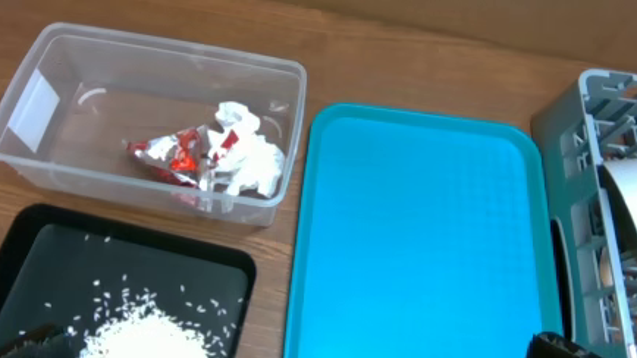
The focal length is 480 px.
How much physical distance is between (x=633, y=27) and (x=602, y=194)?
30.1 centimetres

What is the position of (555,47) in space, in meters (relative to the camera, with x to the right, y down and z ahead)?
(0.355, -0.197, 0.726)

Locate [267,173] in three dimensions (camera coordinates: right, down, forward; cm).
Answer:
(-6.0, -0.6, 56.1)

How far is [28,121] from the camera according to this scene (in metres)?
0.528

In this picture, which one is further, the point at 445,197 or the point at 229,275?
the point at 445,197

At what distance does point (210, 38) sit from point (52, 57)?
0.712ft

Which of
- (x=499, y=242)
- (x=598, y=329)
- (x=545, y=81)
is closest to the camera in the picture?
(x=598, y=329)

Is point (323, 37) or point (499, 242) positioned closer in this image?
point (499, 242)

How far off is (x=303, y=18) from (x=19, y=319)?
1.774 ft

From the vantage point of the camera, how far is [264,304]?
0.526m

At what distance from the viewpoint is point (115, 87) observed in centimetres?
62.2

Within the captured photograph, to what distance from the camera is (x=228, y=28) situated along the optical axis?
69.8cm

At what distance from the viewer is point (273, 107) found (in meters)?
0.616

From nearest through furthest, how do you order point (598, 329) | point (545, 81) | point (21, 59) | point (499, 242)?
point (598, 329) → point (499, 242) → point (21, 59) → point (545, 81)

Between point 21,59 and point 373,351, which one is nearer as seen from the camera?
point 373,351

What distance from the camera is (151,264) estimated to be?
52.6cm

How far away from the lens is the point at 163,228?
55.1 cm

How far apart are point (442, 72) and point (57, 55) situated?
513mm

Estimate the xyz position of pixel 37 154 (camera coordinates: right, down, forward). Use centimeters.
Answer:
(-33.4, -2.9, 55.2)

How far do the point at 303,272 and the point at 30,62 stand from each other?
1.268 feet

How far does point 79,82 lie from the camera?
613 millimetres

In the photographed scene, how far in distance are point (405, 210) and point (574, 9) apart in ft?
1.212

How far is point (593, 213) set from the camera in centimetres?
52.9
